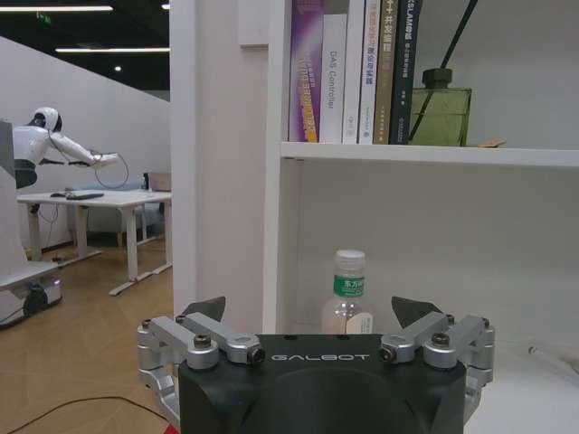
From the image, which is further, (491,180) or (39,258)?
(39,258)

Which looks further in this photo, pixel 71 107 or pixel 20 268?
pixel 71 107

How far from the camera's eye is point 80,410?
1.507 metres

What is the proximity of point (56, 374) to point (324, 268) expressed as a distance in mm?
1751

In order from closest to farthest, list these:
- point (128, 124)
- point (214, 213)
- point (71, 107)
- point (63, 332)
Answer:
point (214, 213)
point (63, 332)
point (71, 107)
point (128, 124)

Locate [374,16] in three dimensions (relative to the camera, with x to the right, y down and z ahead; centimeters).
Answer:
(10.7, -25.9, 44.8)

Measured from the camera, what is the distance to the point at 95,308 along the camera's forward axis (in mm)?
2519

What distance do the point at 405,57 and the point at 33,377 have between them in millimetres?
2126

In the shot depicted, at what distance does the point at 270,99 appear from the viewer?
0.430 metres

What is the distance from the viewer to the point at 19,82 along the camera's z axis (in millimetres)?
3556

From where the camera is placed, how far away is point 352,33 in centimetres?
45.5

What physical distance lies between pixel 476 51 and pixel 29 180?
268.9 centimetres

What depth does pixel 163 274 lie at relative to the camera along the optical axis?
10.834 feet

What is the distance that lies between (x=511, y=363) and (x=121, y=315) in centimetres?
243.2

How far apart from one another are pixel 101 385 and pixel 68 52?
6.108m

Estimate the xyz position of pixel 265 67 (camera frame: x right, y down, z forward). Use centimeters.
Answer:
(-4.6, -28.7, 66.4)

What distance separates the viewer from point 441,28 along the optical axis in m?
0.607

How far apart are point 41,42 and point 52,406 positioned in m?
6.295

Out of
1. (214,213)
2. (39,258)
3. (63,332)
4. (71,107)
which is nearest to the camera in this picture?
(214,213)

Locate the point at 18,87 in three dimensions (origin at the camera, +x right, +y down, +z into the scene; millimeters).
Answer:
(-2725, -1341, 3544)

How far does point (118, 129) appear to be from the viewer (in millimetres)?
4866

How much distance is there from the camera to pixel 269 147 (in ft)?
1.431

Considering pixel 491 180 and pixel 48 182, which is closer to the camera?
pixel 491 180
